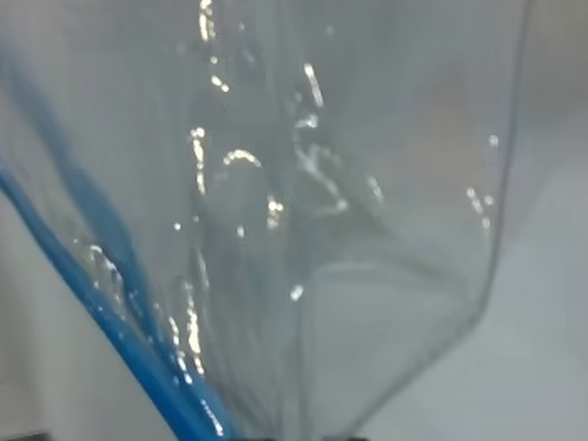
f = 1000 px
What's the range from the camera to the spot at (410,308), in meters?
In camera coordinates, the spot at (410,308) has a depth of 0.229 m.

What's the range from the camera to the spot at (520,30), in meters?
The estimated depth of the spot at (520,30) from the camera is 0.194 m.

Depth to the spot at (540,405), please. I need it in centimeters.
The range from the camera to the spot at (540,405) is 19.2 cm.

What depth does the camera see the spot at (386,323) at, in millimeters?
The spot at (386,323) sits 237 mm from the camera.

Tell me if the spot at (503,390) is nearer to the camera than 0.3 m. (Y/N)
Y.

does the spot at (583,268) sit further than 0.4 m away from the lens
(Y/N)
N.

